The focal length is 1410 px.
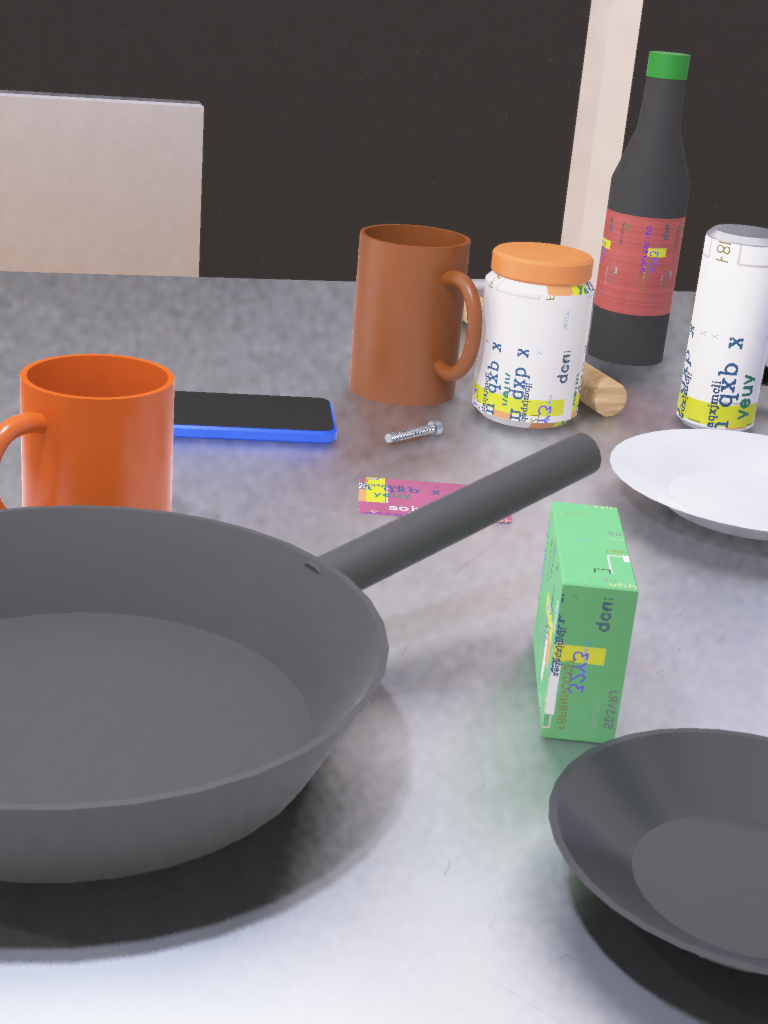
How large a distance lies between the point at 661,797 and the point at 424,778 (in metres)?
0.09

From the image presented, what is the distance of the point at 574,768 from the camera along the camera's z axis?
20.11 inches

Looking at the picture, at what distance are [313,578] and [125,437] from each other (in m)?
0.13

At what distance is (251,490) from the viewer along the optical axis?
0.80 meters

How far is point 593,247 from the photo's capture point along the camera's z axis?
2.54 metres

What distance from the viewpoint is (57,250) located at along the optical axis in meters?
2.31

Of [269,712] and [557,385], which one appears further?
[557,385]

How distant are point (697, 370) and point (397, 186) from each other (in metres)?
2.92

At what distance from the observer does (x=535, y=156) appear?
3.82 m

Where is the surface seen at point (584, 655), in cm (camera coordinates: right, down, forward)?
(7.9, 5.7, 55.7)

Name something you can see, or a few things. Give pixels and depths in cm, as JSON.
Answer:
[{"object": "mug", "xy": [412, 315], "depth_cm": 93.7}, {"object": "can", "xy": [727, 331], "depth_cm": 92.9}]

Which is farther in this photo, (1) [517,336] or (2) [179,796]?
(1) [517,336]

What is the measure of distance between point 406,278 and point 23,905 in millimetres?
568

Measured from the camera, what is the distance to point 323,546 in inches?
28.81

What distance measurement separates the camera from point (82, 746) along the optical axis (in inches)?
20.94

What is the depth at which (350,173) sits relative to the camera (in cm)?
372.0

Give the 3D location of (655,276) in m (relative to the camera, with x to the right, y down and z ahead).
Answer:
(0.207, -0.180, 1.074)
